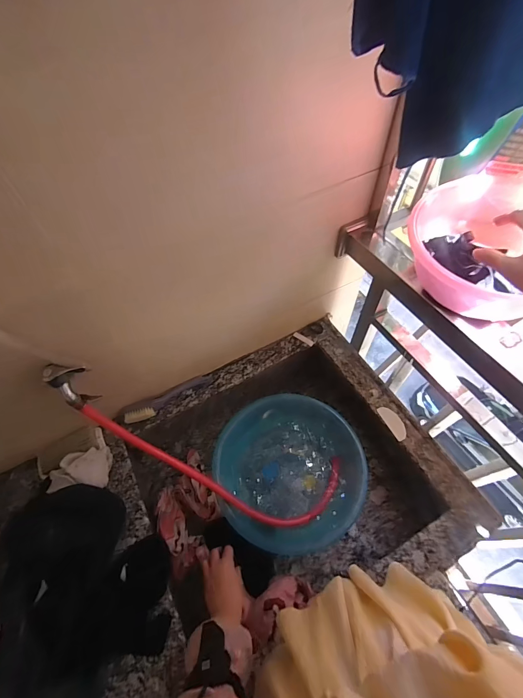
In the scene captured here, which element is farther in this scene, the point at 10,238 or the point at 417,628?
the point at 10,238

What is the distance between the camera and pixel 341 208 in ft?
2.195

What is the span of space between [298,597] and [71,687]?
40.5 centimetres

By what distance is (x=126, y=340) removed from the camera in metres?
0.719

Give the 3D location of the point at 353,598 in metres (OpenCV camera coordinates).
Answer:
(0.129, 0.350, 0.453)

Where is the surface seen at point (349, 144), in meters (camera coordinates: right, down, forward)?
(0.158, -0.368, 0.581)

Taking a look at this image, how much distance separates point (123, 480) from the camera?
0.696 metres

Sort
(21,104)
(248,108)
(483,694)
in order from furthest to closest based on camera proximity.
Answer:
1. (248,108)
2. (21,104)
3. (483,694)

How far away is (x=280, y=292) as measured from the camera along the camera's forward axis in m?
0.815

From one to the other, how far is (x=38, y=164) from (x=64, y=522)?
1.995 feet

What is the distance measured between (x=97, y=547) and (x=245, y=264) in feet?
2.092

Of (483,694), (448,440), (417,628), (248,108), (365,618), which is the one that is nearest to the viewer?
(483,694)

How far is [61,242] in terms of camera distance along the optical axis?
59.3 centimetres

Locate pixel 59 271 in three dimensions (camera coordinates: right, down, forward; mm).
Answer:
(-377, -144, 603)

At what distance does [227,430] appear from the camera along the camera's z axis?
0.811 meters

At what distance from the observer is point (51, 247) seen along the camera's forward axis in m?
0.584

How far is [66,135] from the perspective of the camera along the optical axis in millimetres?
533

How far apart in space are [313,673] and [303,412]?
536 mm

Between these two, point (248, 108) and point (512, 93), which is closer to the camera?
point (512, 93)

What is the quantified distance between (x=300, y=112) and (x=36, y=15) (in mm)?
409

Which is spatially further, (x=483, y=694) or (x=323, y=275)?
(x=323, y=275)

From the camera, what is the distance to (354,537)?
757mm

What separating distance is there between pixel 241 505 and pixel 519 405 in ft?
1.857
